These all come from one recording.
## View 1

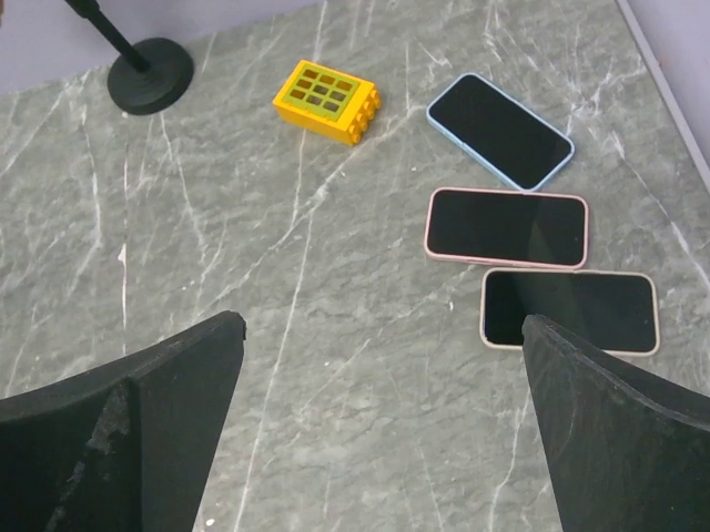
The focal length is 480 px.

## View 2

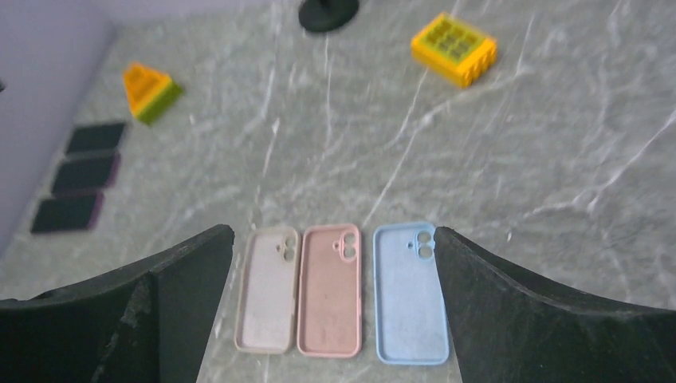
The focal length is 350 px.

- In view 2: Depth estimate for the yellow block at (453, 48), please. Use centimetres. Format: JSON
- {"estimate_cm": 46.2}
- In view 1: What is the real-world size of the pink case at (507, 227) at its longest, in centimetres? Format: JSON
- {"estimate_cm": 15.0}
